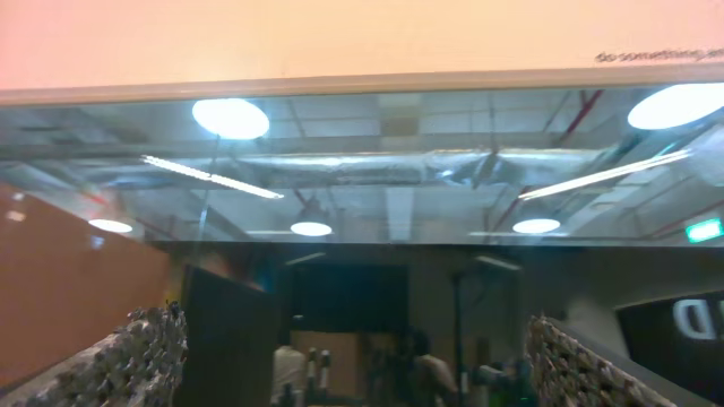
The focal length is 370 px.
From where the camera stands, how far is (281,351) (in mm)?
962

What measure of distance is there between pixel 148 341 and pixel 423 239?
977mm

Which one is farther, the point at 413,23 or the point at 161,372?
the point at 413,23

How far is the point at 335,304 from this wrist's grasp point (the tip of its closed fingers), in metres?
0.936

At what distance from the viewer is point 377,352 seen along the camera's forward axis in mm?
930

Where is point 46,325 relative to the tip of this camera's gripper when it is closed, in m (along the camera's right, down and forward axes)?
(-0.522, 0.166, 0.507)

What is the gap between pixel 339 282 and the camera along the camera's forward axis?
1021mm

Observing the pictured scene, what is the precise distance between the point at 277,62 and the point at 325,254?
53.7cm

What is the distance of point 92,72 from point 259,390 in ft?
3.437

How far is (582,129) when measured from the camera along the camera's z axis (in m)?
1.609

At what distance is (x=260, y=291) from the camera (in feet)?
3.375

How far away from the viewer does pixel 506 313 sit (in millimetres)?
918

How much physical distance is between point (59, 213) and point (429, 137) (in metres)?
1.506

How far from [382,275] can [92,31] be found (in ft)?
3.781

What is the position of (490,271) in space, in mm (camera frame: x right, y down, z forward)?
(336, 178, 968)

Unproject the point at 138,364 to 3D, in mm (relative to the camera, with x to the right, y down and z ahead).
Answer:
(-48, 34, 78)

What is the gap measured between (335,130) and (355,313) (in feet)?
3.593

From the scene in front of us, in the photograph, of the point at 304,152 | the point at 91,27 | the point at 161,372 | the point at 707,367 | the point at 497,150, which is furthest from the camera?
the point at 304,152

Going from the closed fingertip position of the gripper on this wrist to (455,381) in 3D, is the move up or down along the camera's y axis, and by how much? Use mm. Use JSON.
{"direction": "down", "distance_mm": 387}

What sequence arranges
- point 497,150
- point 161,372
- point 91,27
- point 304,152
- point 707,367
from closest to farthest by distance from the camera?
point 161,372, point 707,367, point 91,27, point 497,150, point 304,152

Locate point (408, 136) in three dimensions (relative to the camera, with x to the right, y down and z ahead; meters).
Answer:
(0.229, -0.340, 1.831)

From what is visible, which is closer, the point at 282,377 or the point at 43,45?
the point at 282,377

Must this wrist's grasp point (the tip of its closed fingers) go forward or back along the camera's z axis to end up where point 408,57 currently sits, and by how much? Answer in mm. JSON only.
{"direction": "forward", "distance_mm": 802}

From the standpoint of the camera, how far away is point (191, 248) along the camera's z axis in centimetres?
106.7

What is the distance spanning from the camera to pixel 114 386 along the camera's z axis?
0.071 m

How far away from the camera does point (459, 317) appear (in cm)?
93.3

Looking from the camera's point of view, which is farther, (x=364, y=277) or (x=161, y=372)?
(x=364, y=277)
